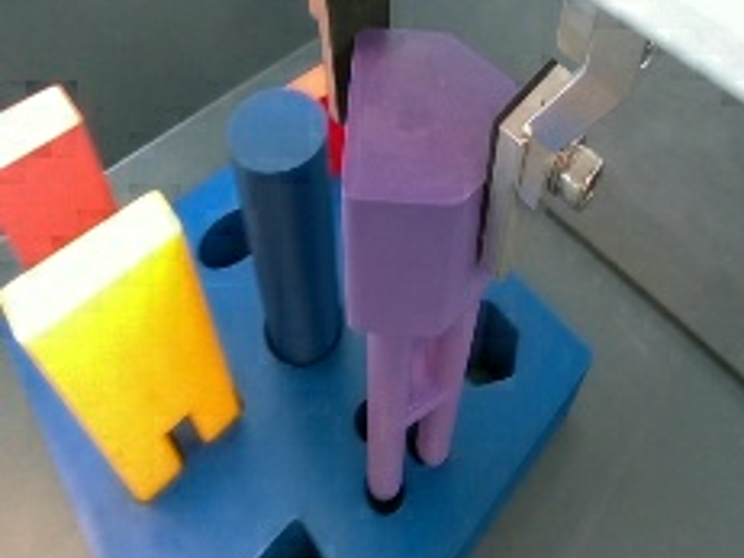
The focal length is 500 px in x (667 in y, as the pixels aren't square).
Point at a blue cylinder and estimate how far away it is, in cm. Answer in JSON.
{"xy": [275, 137], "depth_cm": 19.8}
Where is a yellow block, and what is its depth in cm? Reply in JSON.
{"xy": [117, 320], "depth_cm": 17.0}
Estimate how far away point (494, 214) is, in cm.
11.7
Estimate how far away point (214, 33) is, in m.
0.425
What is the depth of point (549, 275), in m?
0.363
